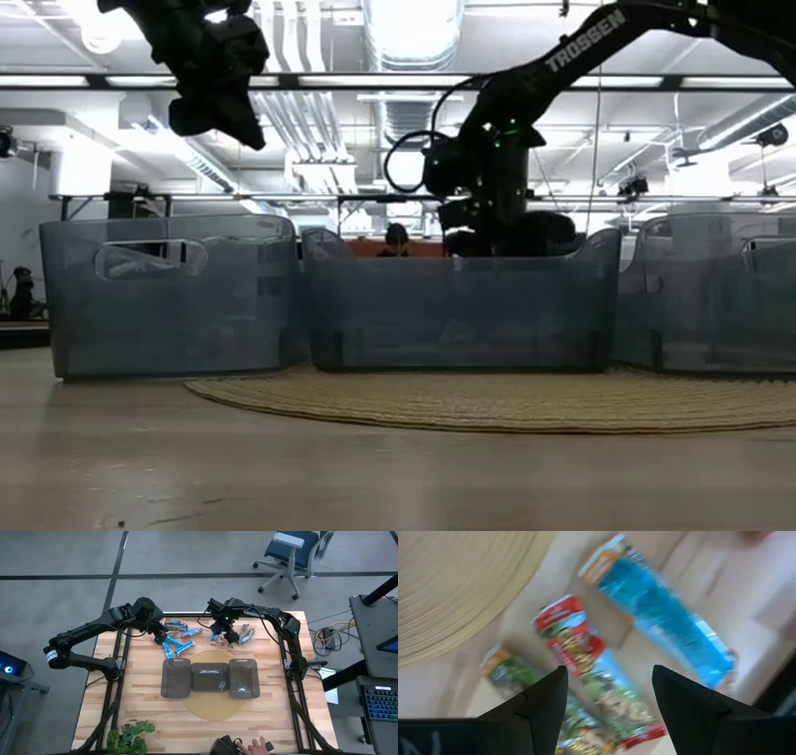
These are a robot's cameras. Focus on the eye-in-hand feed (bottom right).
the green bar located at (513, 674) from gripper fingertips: 0.07m.
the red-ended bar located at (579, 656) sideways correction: 0.02m left.
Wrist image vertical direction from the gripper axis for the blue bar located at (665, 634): Up.
